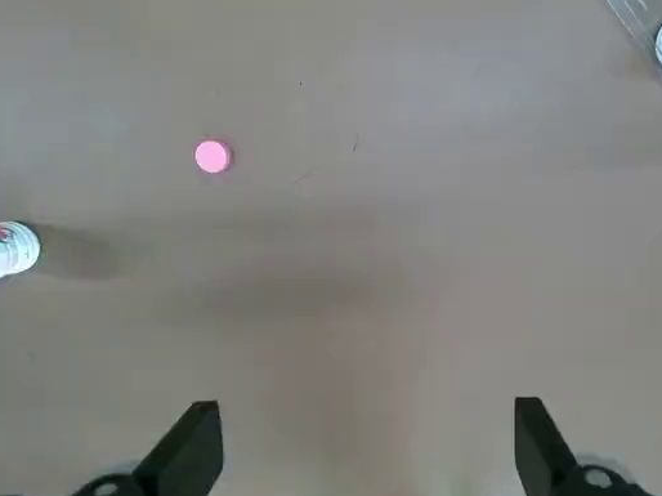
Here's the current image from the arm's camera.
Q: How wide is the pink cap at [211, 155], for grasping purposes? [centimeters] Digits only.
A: 4.5
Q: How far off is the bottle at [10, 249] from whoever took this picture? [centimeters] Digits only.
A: 58.8
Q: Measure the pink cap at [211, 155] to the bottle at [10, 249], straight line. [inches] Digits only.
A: 10.2
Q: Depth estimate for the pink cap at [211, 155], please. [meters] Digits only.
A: 0.609
